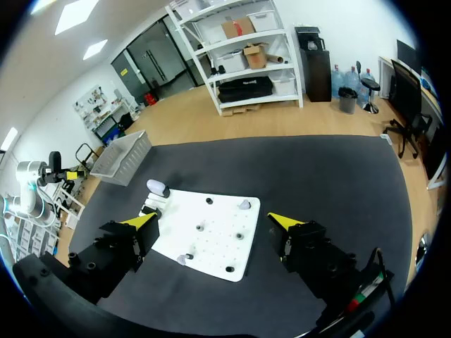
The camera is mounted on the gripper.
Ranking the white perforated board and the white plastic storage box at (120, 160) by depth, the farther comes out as the white plastic storage box.
